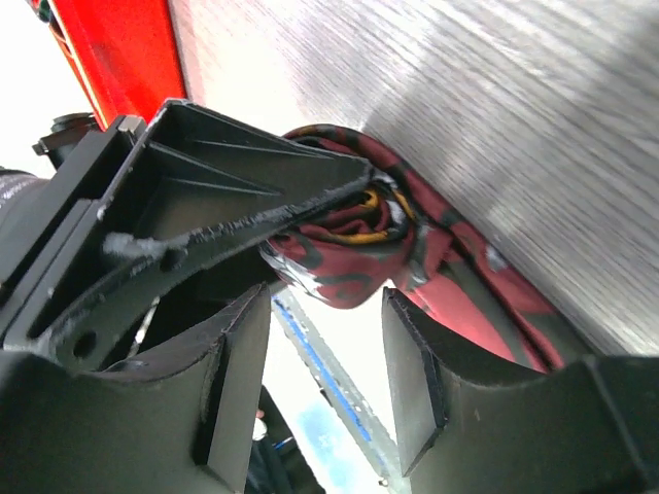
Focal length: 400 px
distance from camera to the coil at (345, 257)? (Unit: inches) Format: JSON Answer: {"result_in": 5.7}
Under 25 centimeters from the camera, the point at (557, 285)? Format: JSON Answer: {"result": true}
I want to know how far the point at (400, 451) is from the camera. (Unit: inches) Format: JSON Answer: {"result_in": 4.2}
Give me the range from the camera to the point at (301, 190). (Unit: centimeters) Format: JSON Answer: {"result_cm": 14.5}
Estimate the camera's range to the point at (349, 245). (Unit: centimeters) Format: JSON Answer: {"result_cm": 14.6}
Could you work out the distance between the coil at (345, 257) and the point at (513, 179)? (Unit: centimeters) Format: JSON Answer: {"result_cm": 6.0}
